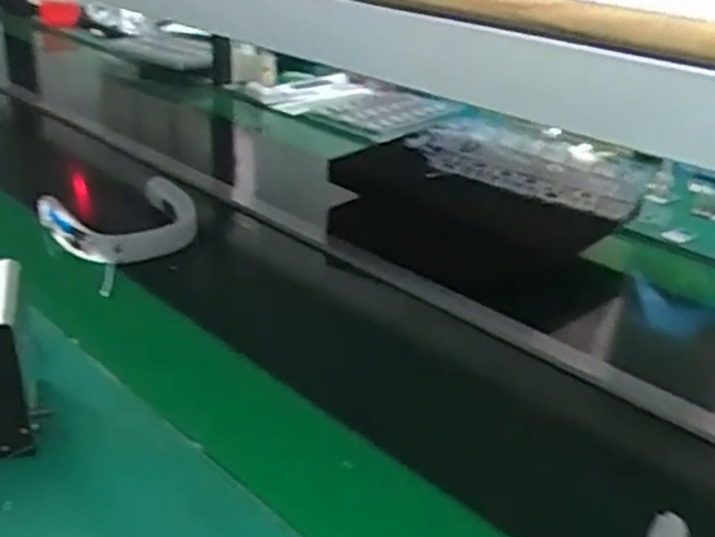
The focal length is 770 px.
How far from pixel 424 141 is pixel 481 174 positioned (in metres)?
0.178

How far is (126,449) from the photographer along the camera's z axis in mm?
735

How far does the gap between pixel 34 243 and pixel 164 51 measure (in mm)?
1008

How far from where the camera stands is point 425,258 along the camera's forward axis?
1.254 metres

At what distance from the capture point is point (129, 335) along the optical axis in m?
0.997

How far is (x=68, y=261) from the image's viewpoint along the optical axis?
1228 millimetres

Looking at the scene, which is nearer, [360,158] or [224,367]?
[224,367]

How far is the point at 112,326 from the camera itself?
100.7cm

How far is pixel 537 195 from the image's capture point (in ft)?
4.095

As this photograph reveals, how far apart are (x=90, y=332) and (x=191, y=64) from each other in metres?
1.151

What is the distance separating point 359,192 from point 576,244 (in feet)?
1.180

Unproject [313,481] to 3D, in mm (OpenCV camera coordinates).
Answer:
(-46, 221, 796)

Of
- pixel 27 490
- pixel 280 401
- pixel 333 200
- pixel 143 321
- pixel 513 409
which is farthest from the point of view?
pixel 513 409

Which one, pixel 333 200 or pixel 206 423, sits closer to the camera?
pixel 206 423

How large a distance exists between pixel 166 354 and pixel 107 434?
0.213 meters

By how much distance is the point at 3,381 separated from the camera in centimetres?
67.2

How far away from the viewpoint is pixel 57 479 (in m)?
0.698

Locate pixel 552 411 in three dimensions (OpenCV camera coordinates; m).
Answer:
(0.358, 0.263, 1.406)

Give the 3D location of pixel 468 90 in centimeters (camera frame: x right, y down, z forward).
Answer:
(5.9, -9.4, 40.5)

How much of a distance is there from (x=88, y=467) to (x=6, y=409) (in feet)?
0.299

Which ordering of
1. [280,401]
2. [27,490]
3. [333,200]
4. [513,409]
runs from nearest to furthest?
[27,490]
[280,401]
[333,200]
[513,409]

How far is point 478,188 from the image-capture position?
4.156 ft
